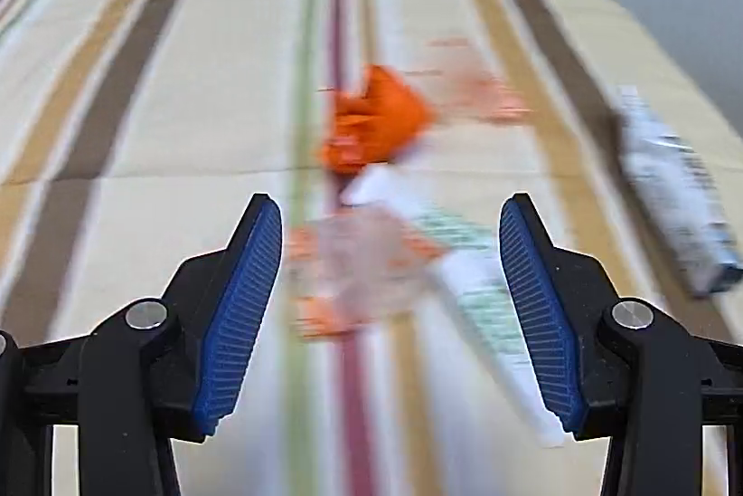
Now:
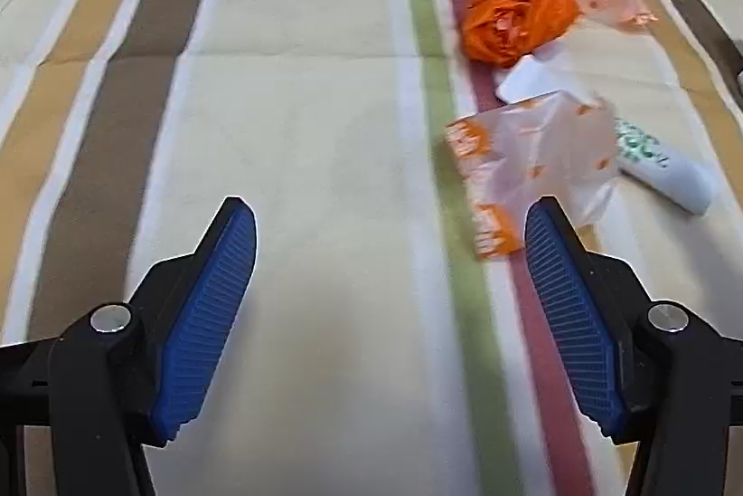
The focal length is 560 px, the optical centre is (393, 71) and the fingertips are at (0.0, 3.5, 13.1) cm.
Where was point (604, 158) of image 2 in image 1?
[398, 260]
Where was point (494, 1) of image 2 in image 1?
[344, 118]
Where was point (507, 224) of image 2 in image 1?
[322, 312]
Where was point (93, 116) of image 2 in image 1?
[38, 228]
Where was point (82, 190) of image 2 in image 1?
[27, 284]
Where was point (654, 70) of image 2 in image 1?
[517, 161]
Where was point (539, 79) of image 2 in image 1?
[378, 184]
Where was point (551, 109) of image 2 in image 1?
[361, 217]
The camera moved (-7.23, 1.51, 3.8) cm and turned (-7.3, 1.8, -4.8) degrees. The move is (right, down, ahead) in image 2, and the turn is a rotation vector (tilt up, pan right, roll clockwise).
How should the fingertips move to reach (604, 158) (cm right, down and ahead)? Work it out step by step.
In image 1: (398, 260)
Lens distortion: small
Corrected for the turn = (398, 260) rotated by (7.3, -1.8, 4.8) degrees = (368, 183)
Shift in x = 368 − 604 = -236 px
Pixels from centre = 368 − 393 = -25 px
Depth = (focal length × move right − pixels from centre × move ahead) ÷ shift = (560 × (-7.23) − (-25) × 3.8) ÷ (-236) = (-4048.8 − (-95)) ÷ (-236) = -3953.8 ÷ (-236) = 16.8 cm
Right of the camera ≈ 6.7 cm
Down from the camera ≈ 2.8 cm
Offset = (right, down, depth) − fingertips = (6.7, 2.8, 16.8) − (0.0, 3.5, 13.1) = (6.7, -0.7, 3.7) cm
Between the fingers? no
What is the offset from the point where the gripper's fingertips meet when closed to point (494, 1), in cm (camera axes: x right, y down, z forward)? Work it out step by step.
In image 1: (344, 118)
Lens distortion: small
Corrected for the turn = (344, 118) rotated by (7.3, -1.8, 4.8) degrees = (326, 42)
Shift in x = 326 − 494 = -168 px
Pixels from centre = 326 − 393 = -67 px
Depth = (focal length × move right − pixels from centre × move ahead) ÷ shift = (560 × (-7.23) − (-67) × 3.8) ÷ (-168) = (-4048.8 − (-254.6)) ÷ (-168) = -3794.2 ÷ (-168) = 22.6 cm
Right of the camera = (x − centre x) × depth ÷ focal length = (494 − 393) × 22.6 ÷ 560 = 4.1 cm
Down from the camera = (y − centre y) × depth ÷ focal length = (1 − 71) × 22.6 ÷ 560 = -2.8 cm
Offset = (right, down, depth) − fingertips = (4.1, -2.8, 22.6) − (0.0, 3.5, 13.1) = (4.1, -6.3, 9.5) cm
Between the fingers? no
